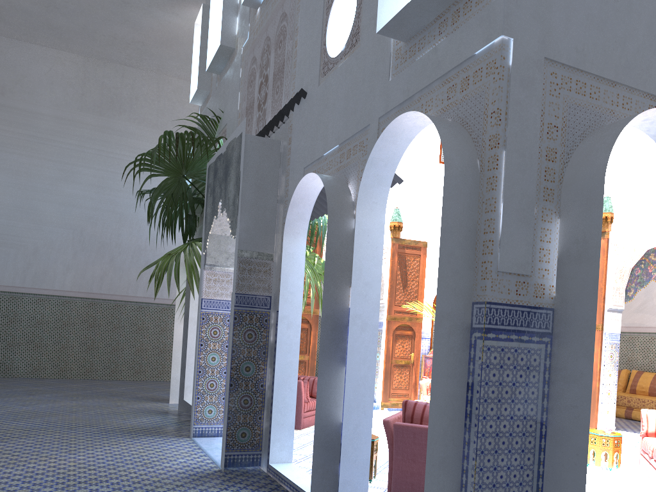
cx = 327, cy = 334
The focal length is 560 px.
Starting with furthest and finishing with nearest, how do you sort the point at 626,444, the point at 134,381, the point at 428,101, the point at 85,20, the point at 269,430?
the point at 134,381, the point at 85,20, the point at 626,444, the point at 269,430, the point at 428,101

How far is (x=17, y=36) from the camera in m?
8.49

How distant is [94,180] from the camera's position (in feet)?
29.9

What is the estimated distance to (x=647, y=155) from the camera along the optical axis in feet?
21.2

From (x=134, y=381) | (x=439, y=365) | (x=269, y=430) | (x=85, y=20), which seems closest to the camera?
(x=439, y=365)

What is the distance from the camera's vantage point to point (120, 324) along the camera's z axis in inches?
367

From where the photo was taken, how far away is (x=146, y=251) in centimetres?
947

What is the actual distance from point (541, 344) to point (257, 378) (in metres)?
2.33

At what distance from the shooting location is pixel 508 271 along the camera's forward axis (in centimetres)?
190

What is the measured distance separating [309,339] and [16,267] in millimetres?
4809

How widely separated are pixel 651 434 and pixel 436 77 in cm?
423

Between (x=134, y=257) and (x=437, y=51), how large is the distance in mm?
8062

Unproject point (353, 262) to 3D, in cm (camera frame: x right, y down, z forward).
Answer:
(11, -32, 247)

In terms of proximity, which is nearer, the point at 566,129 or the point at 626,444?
the point at 566,129

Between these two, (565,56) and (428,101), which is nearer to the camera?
(565,56)

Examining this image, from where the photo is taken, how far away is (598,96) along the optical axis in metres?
2.06

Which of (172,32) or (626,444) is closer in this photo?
(626,444)

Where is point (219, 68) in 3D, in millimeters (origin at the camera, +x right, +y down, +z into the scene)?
(-1137, -2784, 5877)

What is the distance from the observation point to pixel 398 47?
2510 mm

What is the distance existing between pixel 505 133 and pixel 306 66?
2.10 m

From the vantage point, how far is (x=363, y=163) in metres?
2.76

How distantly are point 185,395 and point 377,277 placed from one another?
403 cm

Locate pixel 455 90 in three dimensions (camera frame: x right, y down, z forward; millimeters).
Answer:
(478, -915, 2098)
